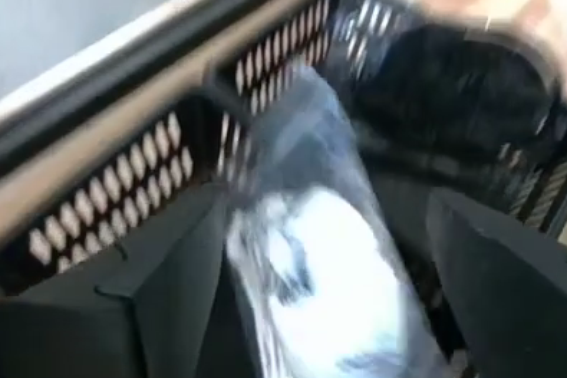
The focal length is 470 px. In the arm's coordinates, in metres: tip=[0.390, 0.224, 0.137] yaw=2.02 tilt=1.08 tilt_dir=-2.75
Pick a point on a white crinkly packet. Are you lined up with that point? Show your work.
White crinkly packet: pixel (310, 246)
Where the gripper would land if it went straight down: (292, 326)
Offset right in the picture ≈ 0.005 m
Offset up in the picture ≈ 0.023 m
Picture right, in the arm's axes = (cos(yaw), sin(yaw)) = (cos(2.02), sin(2.02)) = (-0.434, 0.901)
Picture up, in the arm's axes = (-sin(yaw), cos(yaw)) = (-0.901, -0.434)
Move = offset right × picture right + offset up × picture up = 0.005 × (-0.434, 0.901) + 0.023 × (-0.901, -0.434) = (-0.023, -0.005) m
New position = tip + move = (0.390, 0.224) + (-0.023, -0.005) = (0.367, 0.219) m
Length of the move = √((-0.023)² + (-0.005)²) = 0.024 m
Lined up (within 0.02 m)? 0.024 ≥ 0.02, so no
